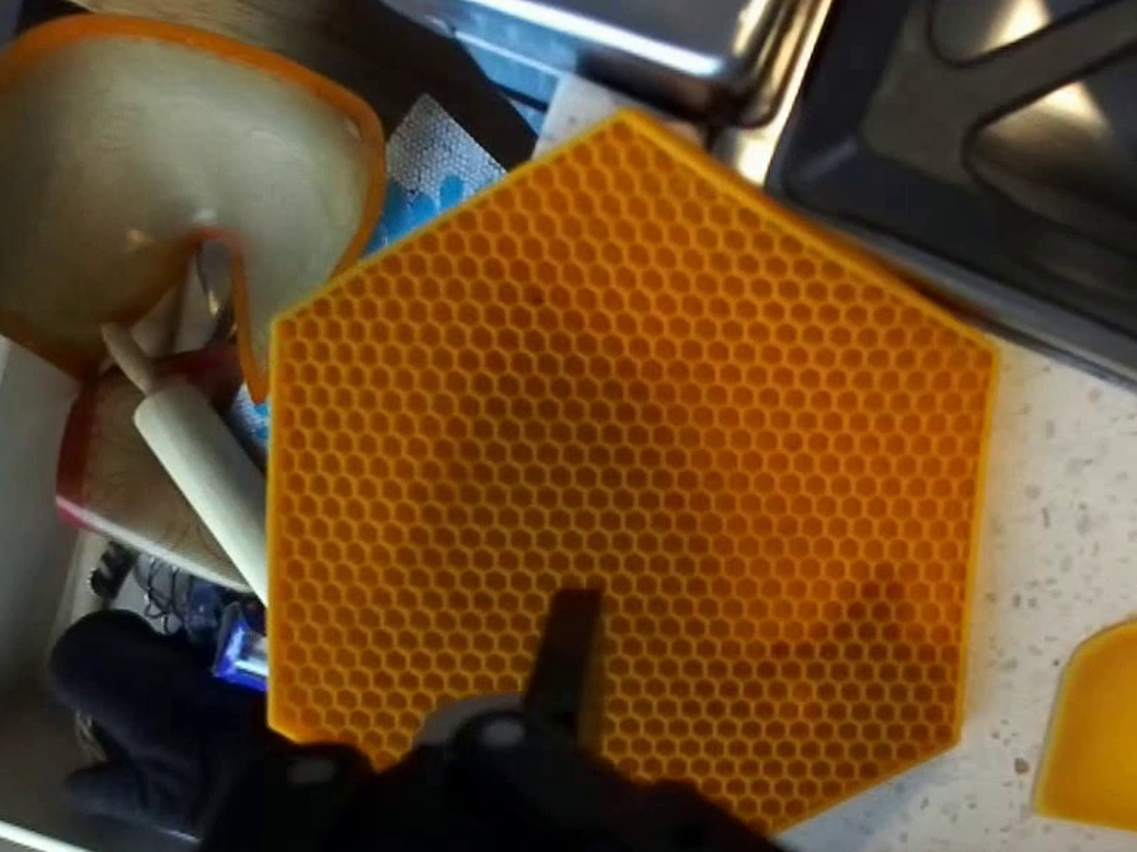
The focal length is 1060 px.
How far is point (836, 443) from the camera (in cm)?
24.0
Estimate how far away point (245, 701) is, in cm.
88.8
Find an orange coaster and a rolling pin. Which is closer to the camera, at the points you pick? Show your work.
Orange coaster: at (623, 397), depth ≈ 23.6 cm
Rolling pin: at (200, 455), depth ≈ 86.2 cm
Compare the depths: 23.6 < 86.2
Closer to the camera: orange coaster
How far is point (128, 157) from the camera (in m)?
0.795
